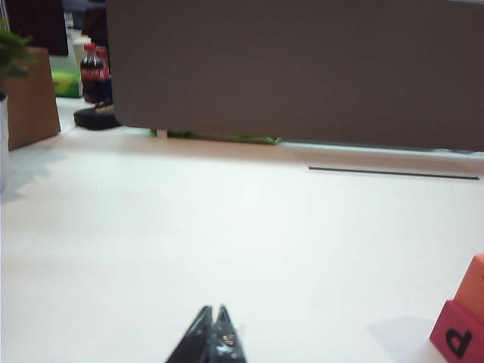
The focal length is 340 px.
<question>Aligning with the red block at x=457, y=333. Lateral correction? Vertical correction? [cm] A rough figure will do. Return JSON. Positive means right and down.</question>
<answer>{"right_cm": 19, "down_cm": 18}</answer>
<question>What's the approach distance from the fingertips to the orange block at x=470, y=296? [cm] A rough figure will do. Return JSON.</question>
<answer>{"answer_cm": 15}</answer>
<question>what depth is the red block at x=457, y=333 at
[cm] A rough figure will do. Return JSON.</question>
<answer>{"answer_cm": 30}</answer>
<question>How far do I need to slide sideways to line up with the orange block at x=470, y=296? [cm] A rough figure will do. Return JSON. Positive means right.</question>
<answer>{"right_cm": 20}</answer>
